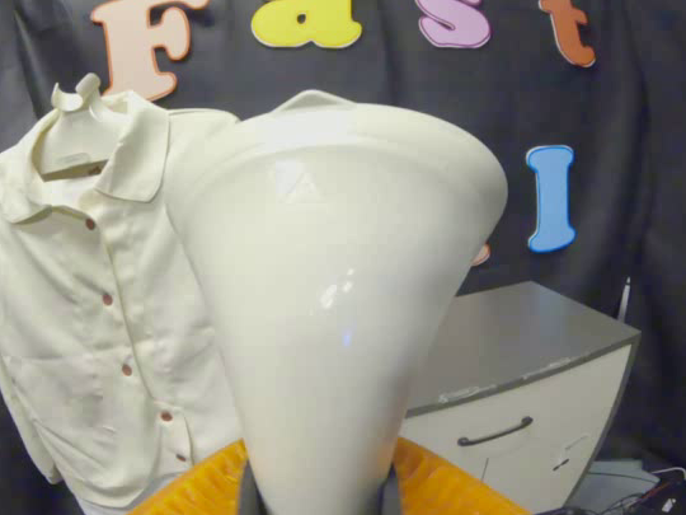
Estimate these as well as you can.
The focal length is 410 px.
1. In the actual world, the spot at pixel column 600, row 50 is how far from the spot at pixel column 572, row 183?
Approx. 15.4 in
2. How far does the camera sit from the spot at pixel column 216, row 68?
Approx. 22.6 in
3. In three-dimensional space, how far apart are the spot at pixel column 579, row 145 and the spot at pixel column 544, row 284?
Approx. 14.0 in
4. Estimate the distance from the camera to the spot at pixel column 222, row 73.
Approx. 22.7 in
5. What depth does the camera see the spot at pixel column 215, row 71 at?
Approx. 22.6 in
6. Need depth of the spot at pixel column 544, row 284 from the camera.
Approx. 32.1 in
7. Distance, the spot at pixel column 216, row 68 to the spot at pixel column 215, row 71?
Approx. 0.3 in
